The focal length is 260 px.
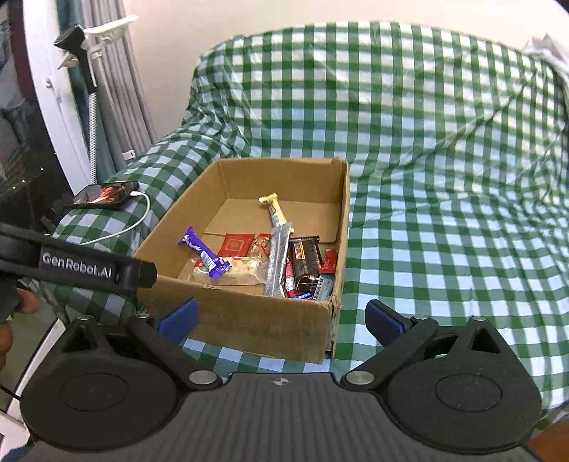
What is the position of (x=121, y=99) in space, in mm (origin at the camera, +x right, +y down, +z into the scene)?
(-625, -538, 792)

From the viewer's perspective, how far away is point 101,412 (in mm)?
36

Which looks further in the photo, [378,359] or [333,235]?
[333,235]

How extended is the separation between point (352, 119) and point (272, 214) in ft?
1.188

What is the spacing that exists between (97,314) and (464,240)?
0.674 metres

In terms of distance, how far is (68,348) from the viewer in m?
0.061

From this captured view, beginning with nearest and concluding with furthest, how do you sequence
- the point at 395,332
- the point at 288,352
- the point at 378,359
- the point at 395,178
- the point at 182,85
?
the point at 378,359 < the point at 395,332 < the point at 288,352 < the point at 395,178 < the point at 182,85

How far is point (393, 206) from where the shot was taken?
0.564 meters

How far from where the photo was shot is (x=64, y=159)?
32.17 inches

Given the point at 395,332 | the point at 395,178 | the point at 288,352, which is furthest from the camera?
the point at 395,178

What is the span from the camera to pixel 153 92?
91.4 centimetres

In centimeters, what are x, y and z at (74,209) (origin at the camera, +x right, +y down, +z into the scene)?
(-40.9, -5.5, 40.5)

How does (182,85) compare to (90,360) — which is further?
(182,85)

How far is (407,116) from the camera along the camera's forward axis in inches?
23.23

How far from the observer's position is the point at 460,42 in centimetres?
45.4

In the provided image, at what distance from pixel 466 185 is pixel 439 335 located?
68.8cm

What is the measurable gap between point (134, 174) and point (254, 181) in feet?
0.862

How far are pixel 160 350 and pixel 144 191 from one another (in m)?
0.471

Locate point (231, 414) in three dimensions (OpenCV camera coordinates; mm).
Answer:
(-10, 36, 44)

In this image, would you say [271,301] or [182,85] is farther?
[182,85]

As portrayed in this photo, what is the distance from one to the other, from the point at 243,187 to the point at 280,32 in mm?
475

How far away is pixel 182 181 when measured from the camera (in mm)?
545

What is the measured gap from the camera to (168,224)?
1.338 feet
